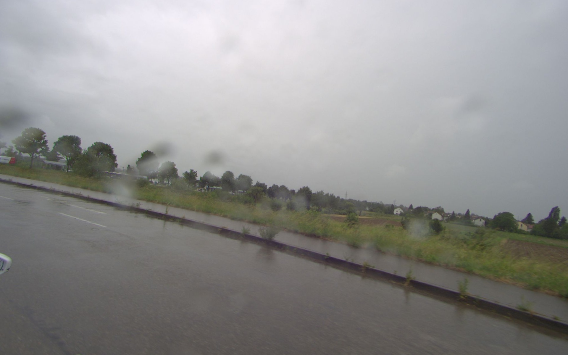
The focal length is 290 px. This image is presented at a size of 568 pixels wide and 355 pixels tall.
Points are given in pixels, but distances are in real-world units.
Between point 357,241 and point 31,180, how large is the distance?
70.5 ft

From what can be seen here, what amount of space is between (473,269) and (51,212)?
492 inches

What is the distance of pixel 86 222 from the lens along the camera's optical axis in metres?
8.55

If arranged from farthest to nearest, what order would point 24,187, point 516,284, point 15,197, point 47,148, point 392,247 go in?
1. point 47,148
2. point 24,187
3. point 15,197
4. point 392,247
5. point 516,284

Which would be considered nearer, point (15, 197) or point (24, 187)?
point (15, 197)

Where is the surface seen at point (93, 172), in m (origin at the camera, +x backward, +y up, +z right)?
(-55.68, 2.37, -36.65)

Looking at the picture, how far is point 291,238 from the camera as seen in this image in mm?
9725

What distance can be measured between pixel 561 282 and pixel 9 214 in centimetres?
1392

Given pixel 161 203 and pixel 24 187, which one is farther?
pixel 24 187

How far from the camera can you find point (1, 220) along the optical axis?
704cm

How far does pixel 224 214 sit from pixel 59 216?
5936mm

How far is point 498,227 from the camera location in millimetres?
12488

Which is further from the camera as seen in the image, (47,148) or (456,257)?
(47,148)

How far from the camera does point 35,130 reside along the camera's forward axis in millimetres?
69910

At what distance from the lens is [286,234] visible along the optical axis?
10.5 metres

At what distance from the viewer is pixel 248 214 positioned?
1417cm

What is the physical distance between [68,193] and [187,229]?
8.66 meters

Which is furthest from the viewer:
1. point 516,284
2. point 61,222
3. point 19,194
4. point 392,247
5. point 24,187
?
point 24,187

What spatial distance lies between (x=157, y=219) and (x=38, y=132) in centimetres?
8095

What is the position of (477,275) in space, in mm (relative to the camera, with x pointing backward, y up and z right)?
(-7169, -2128, 4731)

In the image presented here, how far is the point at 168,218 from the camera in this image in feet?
36.5

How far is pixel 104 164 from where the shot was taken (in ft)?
190

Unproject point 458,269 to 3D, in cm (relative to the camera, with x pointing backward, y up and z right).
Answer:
(-748, -208, 442)
